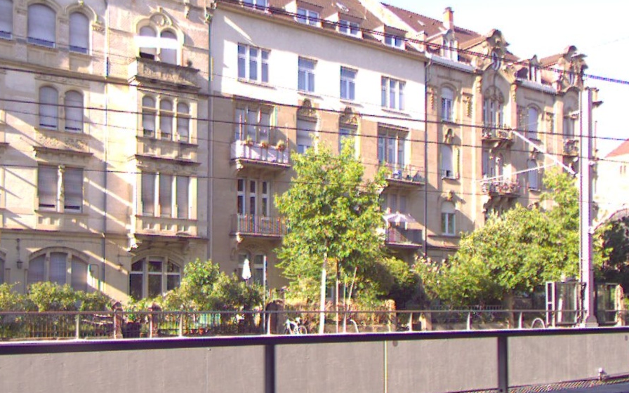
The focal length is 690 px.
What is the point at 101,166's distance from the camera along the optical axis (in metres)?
31.3

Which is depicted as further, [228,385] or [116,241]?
[116,241]

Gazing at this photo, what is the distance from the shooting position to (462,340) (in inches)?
672

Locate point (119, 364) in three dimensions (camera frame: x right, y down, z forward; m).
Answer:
(-3.26, 2.71, 11.14)

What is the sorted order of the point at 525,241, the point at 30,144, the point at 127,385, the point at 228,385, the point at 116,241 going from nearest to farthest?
the point at 127,385
the point at 228,385
the point at 30,144
the point at 116,241
the point at 525,241

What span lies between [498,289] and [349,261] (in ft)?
36.0

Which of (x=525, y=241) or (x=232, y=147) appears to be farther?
(x=525, y=241)

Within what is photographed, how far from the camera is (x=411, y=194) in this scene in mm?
45213

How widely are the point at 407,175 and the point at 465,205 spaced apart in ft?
22.1

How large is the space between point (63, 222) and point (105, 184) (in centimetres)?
269

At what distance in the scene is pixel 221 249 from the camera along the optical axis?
35312 millimetres

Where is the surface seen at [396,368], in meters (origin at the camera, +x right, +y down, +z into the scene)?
(1.80, 3.67, 15.58)

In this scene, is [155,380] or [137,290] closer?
[155,380]

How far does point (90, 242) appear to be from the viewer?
3061cm

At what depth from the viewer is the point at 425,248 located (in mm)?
45583

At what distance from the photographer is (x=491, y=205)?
165 feet

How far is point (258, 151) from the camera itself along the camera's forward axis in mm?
36498

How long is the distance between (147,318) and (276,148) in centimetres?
1401

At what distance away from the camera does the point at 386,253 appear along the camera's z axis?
38.8 metres

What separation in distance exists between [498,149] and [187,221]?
86.3 ft

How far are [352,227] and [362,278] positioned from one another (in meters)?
13.2

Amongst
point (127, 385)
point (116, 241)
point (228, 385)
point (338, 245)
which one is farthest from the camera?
point (116, 241)

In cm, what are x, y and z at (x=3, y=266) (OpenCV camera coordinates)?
(-1329, 274, 2784)
